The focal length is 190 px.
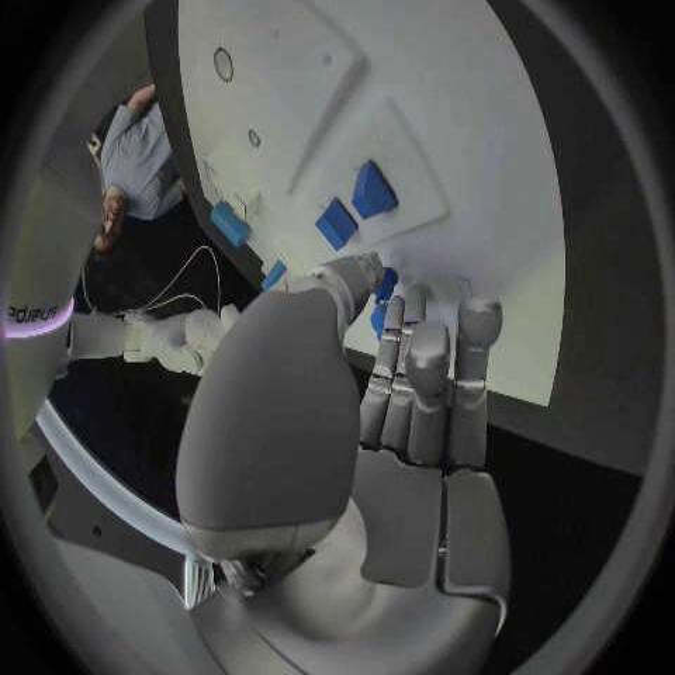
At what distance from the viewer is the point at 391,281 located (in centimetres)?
13.0

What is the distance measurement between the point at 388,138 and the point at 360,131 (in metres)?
0.014

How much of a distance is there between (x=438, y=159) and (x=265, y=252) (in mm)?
296

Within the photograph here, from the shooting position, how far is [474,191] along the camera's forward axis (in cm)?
6.4

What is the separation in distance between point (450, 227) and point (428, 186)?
0.081 ft

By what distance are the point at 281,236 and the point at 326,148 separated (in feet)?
0.470

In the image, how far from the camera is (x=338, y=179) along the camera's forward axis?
0.099 metres

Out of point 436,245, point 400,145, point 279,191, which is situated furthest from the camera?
point 279,191

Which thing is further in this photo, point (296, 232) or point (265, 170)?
point (296, 232)

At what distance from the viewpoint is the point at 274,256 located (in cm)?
28.7

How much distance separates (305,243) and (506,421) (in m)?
0.321

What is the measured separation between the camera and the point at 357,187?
8.1 centimetres

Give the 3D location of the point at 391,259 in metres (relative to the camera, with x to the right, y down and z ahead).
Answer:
(0.038, -0.047, 0.136)

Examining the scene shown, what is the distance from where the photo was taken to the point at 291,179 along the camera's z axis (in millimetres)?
122

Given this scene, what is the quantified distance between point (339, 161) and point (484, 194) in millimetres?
74

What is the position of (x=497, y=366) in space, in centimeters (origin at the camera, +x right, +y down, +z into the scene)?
(13.7, 2.0, 13.5)

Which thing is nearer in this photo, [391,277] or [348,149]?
[348,149]

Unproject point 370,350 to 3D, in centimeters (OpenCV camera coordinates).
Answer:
(5.4, 1.9, 35.1)

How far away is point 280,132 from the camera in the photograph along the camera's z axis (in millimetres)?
92

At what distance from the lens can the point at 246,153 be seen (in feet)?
0.411

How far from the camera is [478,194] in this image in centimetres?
6.3

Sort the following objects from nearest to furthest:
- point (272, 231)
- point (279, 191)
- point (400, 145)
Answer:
point (400, 145), point (279, 191), point (272, 231)

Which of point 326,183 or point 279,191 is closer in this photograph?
point 326,183
